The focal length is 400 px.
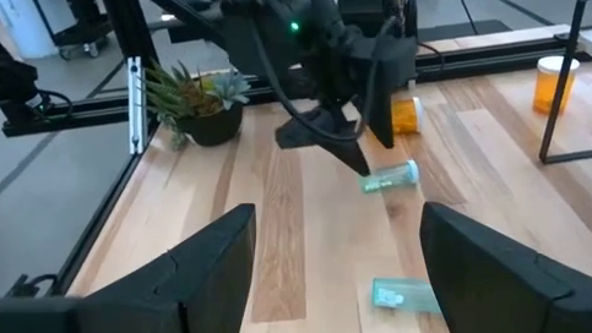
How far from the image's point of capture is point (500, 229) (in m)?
0.38

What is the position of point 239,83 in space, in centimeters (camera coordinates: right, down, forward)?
(-7.6, -11.2, 53.5)

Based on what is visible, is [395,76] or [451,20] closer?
[395,76]

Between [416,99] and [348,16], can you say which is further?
[348,16]

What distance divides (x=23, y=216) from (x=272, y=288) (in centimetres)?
197.5

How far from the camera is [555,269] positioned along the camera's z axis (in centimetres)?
6.7

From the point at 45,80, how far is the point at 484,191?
153.24 inches

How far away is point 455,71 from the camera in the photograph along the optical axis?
2.082ft

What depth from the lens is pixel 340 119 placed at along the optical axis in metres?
0.36

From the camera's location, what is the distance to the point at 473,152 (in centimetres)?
47.6

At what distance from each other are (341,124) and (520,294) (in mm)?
305

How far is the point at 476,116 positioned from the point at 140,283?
0.55 m

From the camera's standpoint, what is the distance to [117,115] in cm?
67.5

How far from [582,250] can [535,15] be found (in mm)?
3444

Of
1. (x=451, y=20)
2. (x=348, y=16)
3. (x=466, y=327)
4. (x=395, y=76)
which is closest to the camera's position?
(x=466, y=327)

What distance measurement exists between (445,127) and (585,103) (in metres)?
0.20

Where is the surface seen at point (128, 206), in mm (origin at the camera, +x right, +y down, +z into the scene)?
(-204, 48, 488)

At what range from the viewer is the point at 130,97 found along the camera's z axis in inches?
23.35

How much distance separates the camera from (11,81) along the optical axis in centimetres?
63.7

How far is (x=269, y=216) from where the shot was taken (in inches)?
17.25

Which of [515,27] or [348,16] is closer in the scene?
[348,16]

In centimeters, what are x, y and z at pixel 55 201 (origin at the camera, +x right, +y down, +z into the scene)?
(-116.6, 16.9, 194.1)

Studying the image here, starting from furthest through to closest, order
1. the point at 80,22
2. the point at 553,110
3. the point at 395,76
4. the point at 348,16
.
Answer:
1. the point at 80,22
2. the point at 348,16
3. the point at 553,110
4. the point at 395,76
